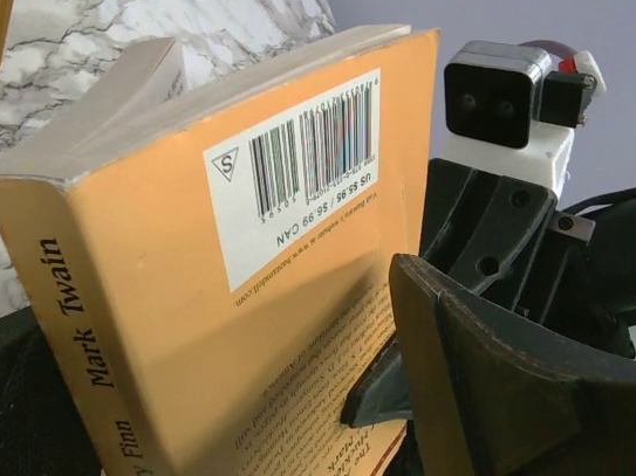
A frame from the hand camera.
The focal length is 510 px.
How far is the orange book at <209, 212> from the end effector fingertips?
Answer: about 6.1cm
